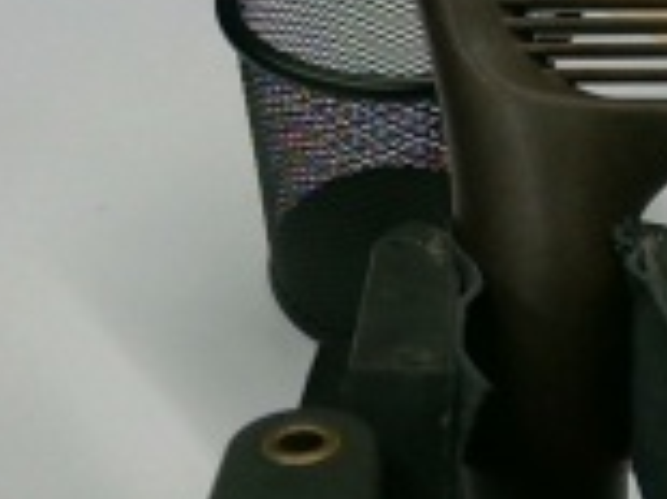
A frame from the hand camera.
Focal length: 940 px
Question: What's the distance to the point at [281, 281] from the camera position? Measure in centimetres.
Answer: About 28.2 centimetres from the camera.

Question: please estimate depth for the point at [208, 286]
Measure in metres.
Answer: 0.299 metres.

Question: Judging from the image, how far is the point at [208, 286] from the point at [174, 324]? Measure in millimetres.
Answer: Roughly 18 millimetres in a straight line.

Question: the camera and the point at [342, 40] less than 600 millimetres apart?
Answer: yep

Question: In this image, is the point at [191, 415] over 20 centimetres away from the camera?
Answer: yep

